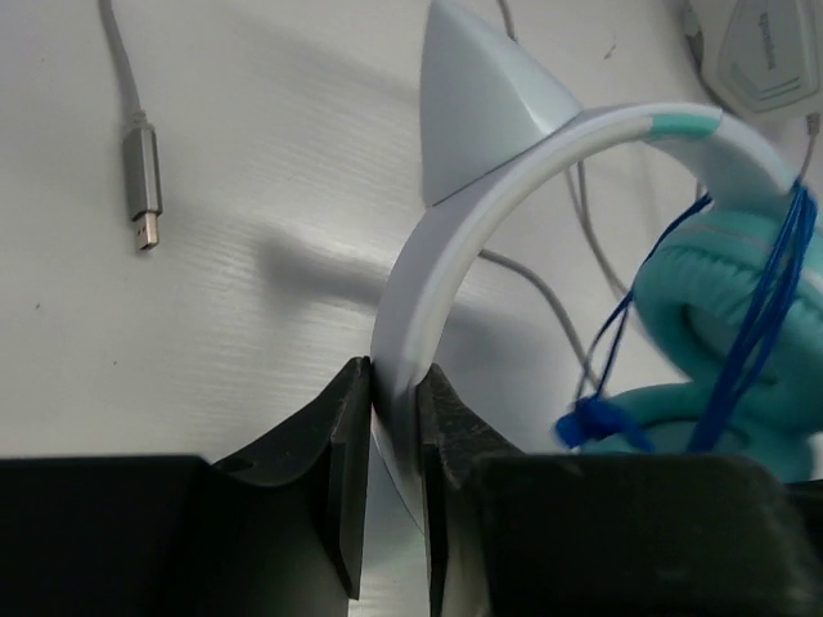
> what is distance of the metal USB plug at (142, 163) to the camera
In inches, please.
About 7.5 in.
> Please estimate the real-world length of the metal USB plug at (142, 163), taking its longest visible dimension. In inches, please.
About 2.0 in.
